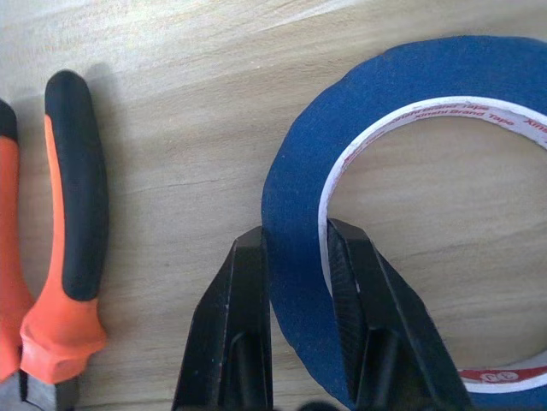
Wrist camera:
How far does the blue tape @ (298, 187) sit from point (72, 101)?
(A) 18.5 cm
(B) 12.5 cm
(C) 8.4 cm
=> (C) 8.4 cm
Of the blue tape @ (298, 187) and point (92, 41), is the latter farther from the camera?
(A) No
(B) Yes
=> (B) Yes
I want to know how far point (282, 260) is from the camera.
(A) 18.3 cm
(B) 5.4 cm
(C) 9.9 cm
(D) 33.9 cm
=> (C) 9.9 cm
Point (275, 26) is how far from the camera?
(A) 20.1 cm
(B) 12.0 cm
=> (B) 12.0 cm
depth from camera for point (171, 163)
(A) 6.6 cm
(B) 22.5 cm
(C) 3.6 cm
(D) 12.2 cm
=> (D) 12.2 cm
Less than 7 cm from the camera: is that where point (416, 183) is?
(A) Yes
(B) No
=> (B) No
